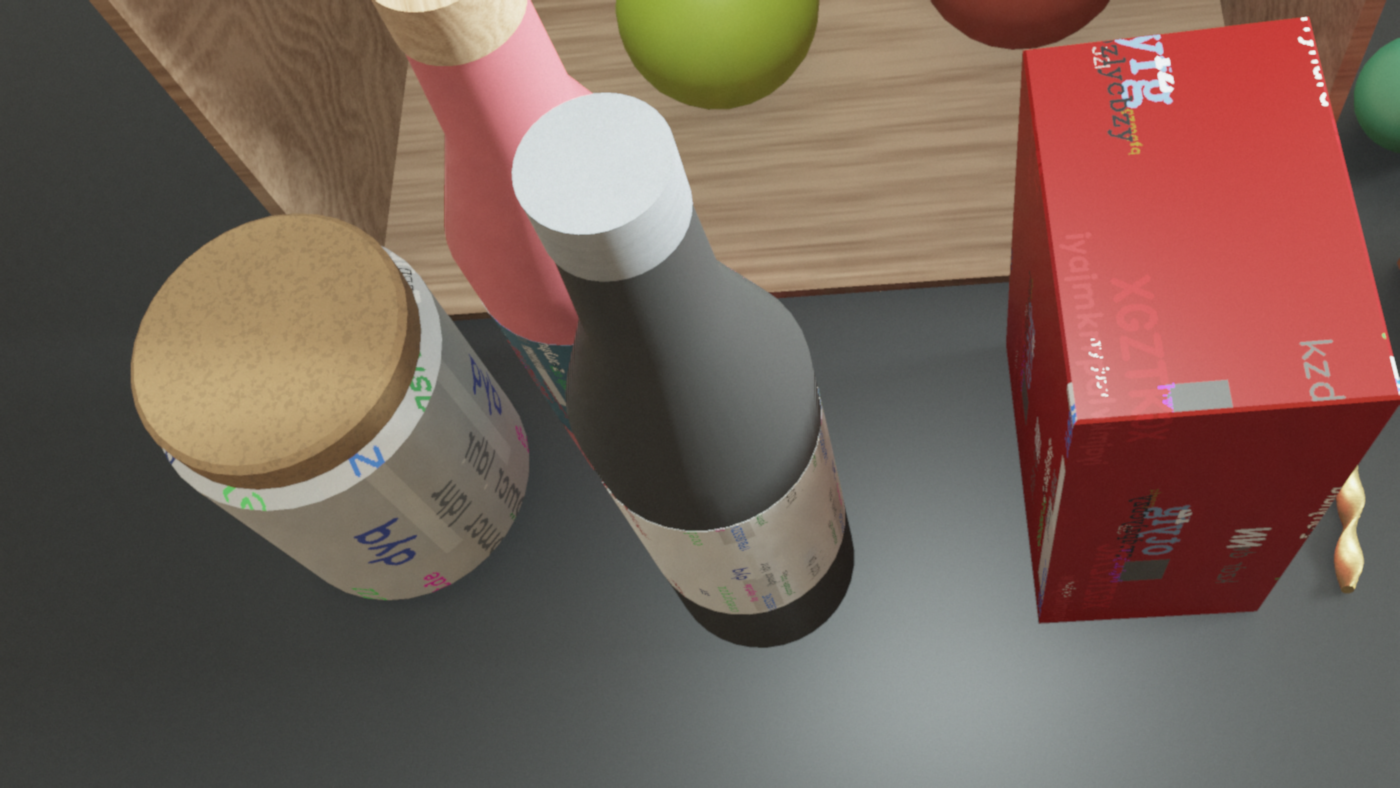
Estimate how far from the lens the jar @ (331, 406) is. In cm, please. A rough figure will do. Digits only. 37
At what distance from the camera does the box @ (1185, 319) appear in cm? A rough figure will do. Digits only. 29
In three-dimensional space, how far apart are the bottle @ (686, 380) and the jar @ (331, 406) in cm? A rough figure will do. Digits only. 13
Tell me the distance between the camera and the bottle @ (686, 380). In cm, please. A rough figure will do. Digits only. 29
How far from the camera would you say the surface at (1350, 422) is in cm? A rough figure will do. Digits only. 29
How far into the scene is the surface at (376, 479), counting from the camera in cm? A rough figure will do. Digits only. 39
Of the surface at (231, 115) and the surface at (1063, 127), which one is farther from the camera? surface at (231, 115)
